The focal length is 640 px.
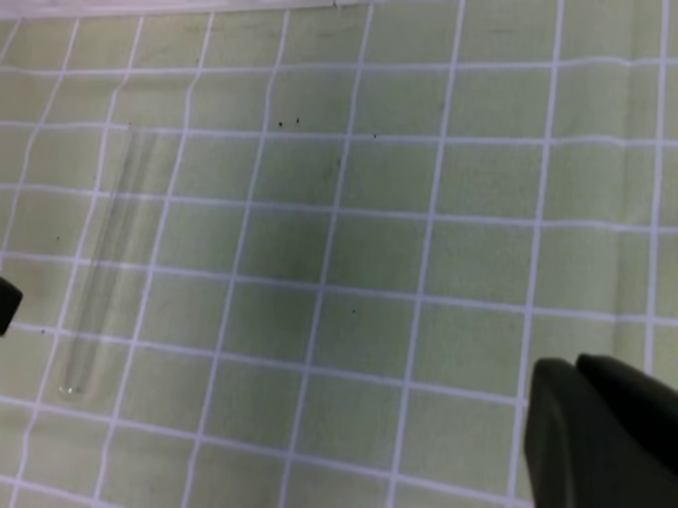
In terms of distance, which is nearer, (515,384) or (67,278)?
(515,384)

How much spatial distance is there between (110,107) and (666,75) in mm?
285

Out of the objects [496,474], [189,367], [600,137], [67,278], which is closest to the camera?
[496,474]

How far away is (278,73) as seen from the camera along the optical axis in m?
0.345

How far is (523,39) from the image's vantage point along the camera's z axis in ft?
1.021

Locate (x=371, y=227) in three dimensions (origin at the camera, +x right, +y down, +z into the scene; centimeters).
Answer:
(2.1, -2.2, 30.8)

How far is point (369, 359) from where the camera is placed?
0.956 feet

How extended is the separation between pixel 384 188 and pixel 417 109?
43 millimetres

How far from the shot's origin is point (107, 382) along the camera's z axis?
324 millimetres

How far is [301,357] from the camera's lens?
30.0 centimetres

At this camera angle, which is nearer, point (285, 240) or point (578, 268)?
point (578, 268)

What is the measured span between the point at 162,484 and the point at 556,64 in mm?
269

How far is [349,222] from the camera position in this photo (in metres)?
0.312

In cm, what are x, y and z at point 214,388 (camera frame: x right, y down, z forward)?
(-5.4, 5.6, 30.8)

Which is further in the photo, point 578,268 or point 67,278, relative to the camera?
point 67,278

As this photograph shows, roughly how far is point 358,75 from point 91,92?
159 millimetres

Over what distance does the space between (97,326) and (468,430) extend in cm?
19.2

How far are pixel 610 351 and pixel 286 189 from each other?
0.167m

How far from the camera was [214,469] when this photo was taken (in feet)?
0.975

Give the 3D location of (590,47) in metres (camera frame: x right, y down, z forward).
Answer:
(0.121, -0.104, 0.301)

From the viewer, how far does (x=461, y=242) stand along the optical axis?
0.964 ft

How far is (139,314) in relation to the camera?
0.329m

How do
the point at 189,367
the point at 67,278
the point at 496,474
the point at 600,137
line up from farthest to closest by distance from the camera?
the point at 67,278
the point at 189,367
the point at 600,137
the point at 496,474
